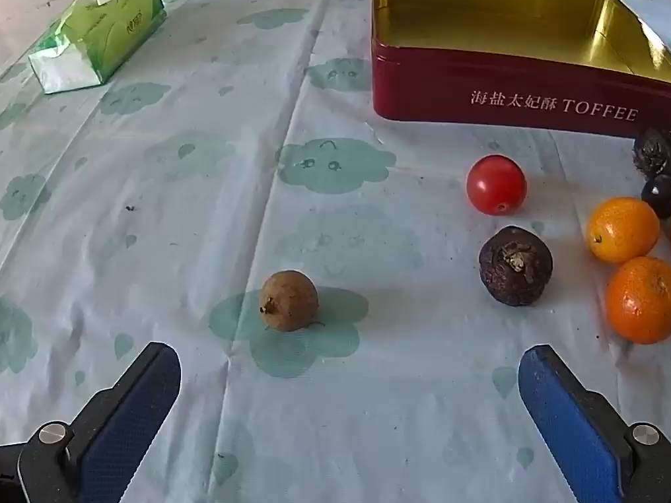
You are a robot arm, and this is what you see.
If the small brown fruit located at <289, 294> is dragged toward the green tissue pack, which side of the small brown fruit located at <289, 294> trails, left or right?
right

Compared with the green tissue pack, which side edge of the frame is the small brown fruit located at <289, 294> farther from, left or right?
left

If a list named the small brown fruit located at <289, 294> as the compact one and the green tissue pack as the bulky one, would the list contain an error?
no

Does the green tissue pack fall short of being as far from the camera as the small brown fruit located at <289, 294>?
no

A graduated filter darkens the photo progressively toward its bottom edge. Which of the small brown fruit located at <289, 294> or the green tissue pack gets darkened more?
the small brown fruit

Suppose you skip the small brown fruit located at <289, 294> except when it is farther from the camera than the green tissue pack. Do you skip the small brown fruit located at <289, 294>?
yes

